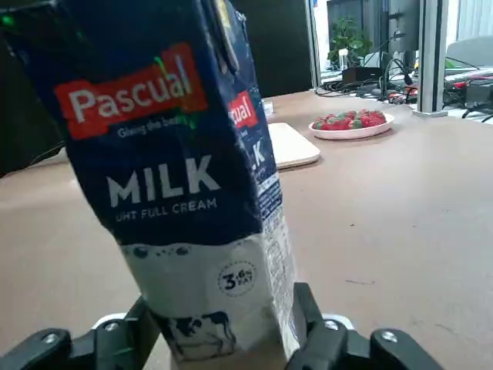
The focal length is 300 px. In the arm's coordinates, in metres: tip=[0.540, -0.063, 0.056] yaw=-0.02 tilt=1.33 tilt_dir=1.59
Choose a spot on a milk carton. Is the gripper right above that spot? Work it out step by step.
Milk carton: at (185, 177)
Going straight down, the gripper lands: below the image
Offset right in the image: about 0.005 m
Offset up in the image: about -0.050 m (measured parallel to the ground, though from here the point appears above the landing spot)
Image right, in the arm's axes = (cos(yaw), sin(yaw)) = (cos(-0.02), sin(-0.02)) = (1.000, -0.020)
Image up, in the arm's axes = (-sin(yaw), cos(yaw)) = (0.020, 1.000)
Move = offset right * image right + offset up * image up = 0.005 * (1.000, -0.020) + (-0.050) * (0.020, 1.000) = (0.004, -0.050) m
Goal = tip + move = (0.540, -0.063) + (0.004, -0.050) = (0.544, -0.113) m
Length of the move = sqrt(0.004^2 + (-0.050)^2) = 0.050 m
Lined up (within 0.02 m)? 0.050 >= 0.02, so no
